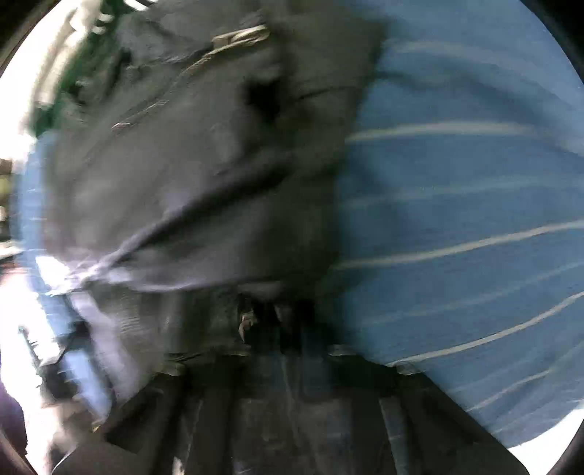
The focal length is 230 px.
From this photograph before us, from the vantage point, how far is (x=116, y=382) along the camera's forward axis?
12.9cm

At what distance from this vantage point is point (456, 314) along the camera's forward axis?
0.12m

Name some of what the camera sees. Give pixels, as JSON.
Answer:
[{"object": "black leather jacket", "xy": [204, 175]}]

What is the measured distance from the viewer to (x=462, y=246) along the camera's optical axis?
0.367ft

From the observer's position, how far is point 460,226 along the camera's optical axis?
0.363ft

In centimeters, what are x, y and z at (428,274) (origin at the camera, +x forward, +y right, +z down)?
(12.1, 8.8, 1.9)

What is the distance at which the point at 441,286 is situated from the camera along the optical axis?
0.12 m

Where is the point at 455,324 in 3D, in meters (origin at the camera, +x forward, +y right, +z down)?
(0.120, 0.118, 0.057)

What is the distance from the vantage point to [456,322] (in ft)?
0.39

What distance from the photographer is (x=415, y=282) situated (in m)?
0.12

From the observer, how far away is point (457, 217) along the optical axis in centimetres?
11.0
